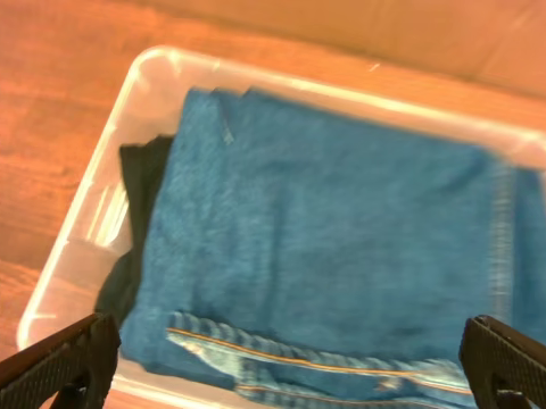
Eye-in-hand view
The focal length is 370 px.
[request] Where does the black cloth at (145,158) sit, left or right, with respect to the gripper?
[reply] Left.
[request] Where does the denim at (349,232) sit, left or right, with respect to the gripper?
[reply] Right.
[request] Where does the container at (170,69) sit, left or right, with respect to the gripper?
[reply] Left.
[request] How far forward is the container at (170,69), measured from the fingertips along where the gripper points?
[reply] 28.8 centimeters.
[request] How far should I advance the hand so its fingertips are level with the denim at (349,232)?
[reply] 19.3 centimeters.
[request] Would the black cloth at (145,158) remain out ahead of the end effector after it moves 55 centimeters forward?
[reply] No.
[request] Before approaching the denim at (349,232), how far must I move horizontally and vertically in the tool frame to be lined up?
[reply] 4.8 centimeters to the right; 7.6 centimeters down.
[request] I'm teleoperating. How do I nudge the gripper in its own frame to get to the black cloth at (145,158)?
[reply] 12.6 centimeters to the left; 2.6 centimeters down; 23.3 centimeters forward.
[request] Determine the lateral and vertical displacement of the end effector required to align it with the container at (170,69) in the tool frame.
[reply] 11.2 centimeters to the left; 4.2 centimeters up.
